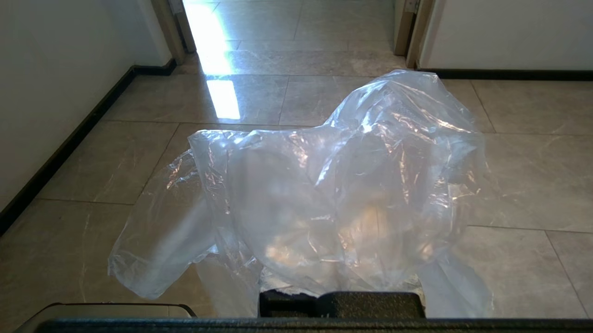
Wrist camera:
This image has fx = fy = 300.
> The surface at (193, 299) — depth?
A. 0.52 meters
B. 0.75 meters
B
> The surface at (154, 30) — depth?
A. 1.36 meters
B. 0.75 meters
A
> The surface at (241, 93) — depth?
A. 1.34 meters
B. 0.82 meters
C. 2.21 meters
A
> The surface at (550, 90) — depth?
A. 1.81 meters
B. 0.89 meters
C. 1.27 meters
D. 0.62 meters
C
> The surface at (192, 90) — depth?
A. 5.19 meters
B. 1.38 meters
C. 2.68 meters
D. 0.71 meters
B
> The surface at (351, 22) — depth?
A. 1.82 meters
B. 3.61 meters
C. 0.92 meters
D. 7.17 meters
A
